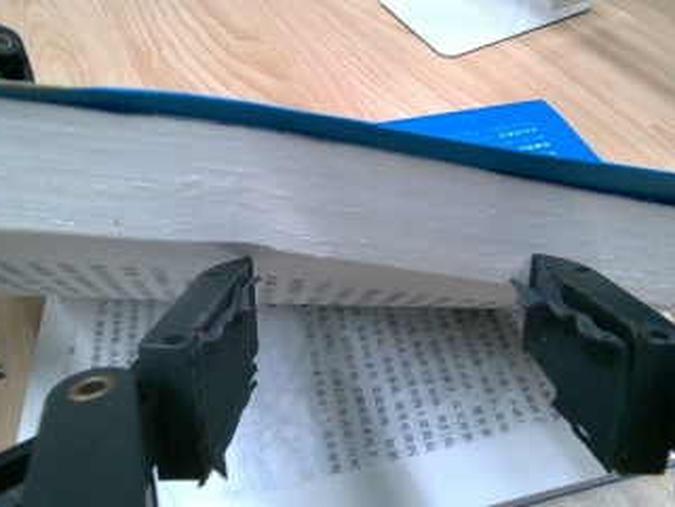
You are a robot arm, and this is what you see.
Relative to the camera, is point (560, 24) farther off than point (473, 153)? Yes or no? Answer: yes
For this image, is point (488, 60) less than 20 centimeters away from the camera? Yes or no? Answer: no
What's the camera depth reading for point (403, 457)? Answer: It's about 16.4 centimeters away.
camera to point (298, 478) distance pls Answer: The camera is 16.1 centimeters from point (298, 478).
